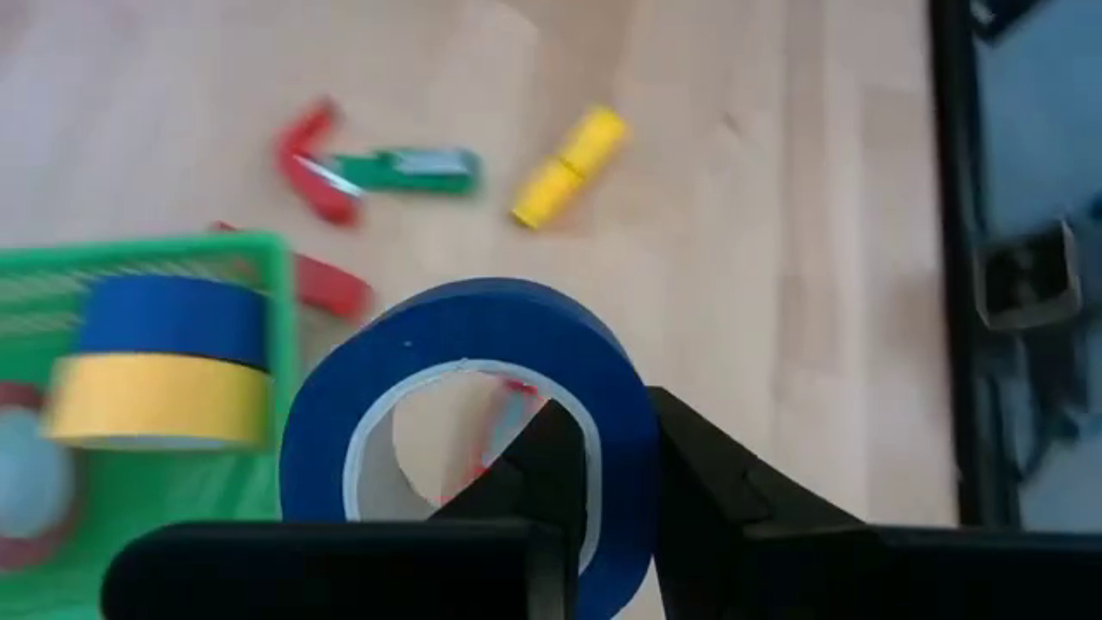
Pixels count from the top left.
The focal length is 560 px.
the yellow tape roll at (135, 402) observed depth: 16.7 cm
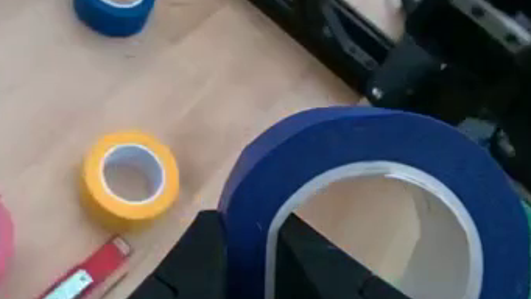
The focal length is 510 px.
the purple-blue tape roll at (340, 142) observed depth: 10.2 cm
